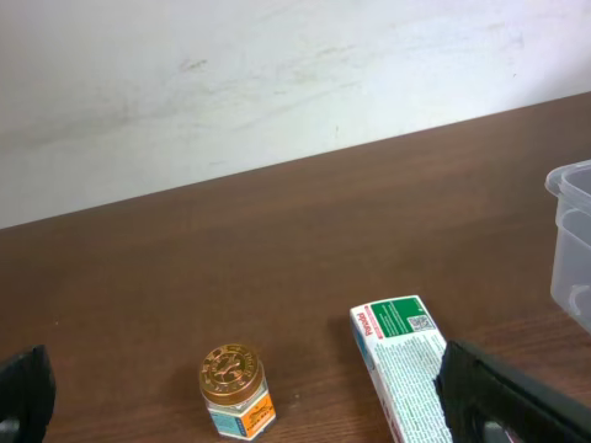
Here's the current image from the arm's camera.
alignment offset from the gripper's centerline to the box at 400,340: 99 mm right / 112 mm down
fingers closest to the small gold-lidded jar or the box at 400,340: the small gold-lidded jar
